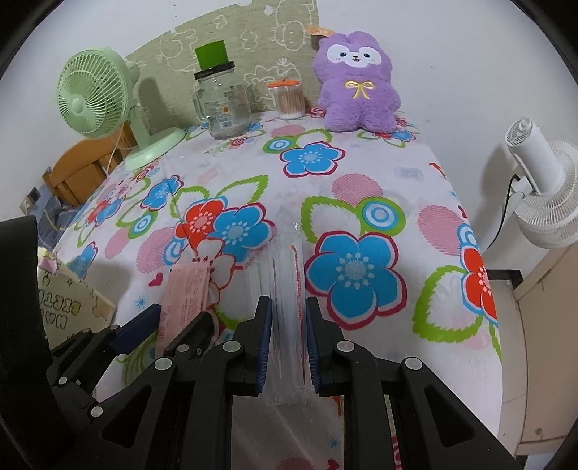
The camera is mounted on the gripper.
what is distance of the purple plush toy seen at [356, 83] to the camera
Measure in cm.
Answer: 25.4 cm
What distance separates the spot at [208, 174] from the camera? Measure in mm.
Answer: 284 mm
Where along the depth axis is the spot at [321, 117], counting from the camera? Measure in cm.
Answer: 35.8 cm
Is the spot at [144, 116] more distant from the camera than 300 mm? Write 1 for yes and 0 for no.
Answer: 1
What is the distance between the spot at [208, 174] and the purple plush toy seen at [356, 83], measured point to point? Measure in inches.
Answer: 10.1 in
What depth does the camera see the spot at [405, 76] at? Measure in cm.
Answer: 30.3 cm
